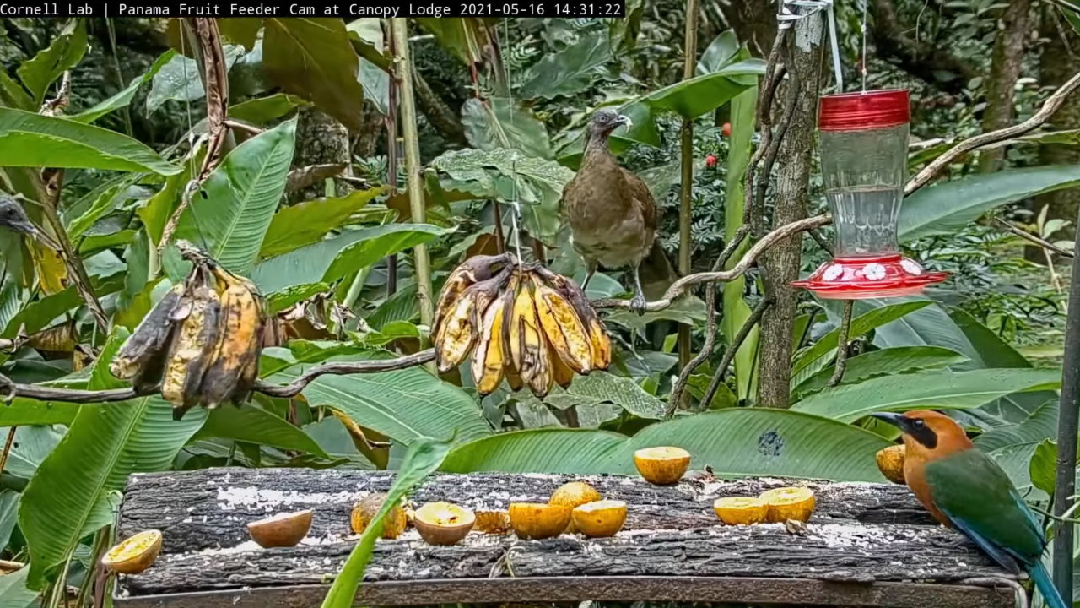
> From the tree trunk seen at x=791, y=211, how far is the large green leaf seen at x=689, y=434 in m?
about 0.49 metres
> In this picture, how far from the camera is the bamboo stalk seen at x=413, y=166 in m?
about 2.96 metres
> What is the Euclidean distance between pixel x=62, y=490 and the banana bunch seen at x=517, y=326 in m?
about 0.76 metres
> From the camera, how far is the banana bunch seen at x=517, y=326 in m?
about 1.82 metres
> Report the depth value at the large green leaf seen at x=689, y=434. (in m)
about 2.37 metres
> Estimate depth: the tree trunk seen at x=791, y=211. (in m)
about 2.65 metres
